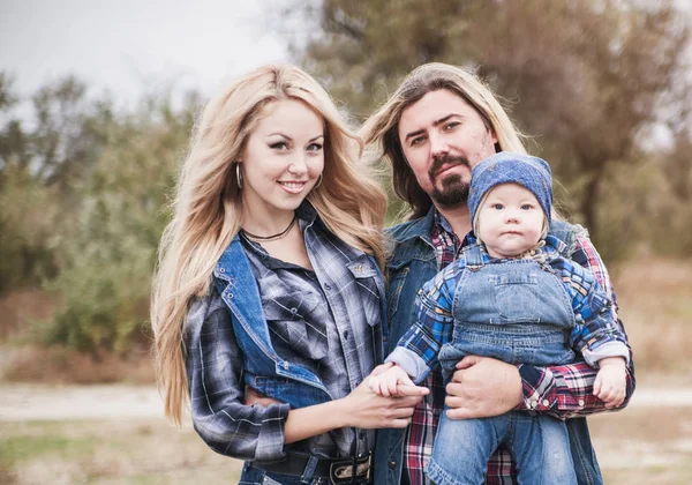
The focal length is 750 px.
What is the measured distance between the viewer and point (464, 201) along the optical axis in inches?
128

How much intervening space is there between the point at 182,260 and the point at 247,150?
1.66ft

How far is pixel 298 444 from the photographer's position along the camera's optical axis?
9.27ft

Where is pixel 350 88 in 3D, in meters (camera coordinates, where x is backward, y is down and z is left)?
(-14.67, -2.99, -0.08)

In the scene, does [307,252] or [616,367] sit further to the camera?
[307,252]

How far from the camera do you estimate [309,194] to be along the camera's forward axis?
10.8 feet

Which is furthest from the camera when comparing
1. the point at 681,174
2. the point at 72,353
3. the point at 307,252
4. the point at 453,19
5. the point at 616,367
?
the point at 681,174

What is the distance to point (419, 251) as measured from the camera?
10.9ft

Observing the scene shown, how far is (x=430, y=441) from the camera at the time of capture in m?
2.96

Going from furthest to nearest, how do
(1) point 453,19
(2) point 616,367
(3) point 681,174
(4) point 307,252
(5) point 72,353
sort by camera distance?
(3) point 681,174 > (1) point 453,19 > (5) point 72,353 > (4) point 307,252 > (2) point 616,367

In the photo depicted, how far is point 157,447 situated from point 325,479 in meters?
5.36

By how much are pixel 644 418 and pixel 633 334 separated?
12.8 feet

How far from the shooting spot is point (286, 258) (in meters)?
3.07

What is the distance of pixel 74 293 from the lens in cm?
1120

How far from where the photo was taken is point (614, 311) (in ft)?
9.03

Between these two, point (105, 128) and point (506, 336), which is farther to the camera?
point (105, 128)

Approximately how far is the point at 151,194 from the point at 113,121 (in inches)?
66.4

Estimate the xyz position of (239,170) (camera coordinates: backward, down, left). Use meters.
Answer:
(-3.12, -0.30, 0.44)

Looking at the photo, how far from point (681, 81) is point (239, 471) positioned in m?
14.3

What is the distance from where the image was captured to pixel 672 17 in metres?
16.5

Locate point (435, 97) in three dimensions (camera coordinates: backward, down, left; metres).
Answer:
(-3.36, -0.65, -0.40)

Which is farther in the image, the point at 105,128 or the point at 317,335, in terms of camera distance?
the point at 105,128

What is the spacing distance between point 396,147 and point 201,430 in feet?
5.60
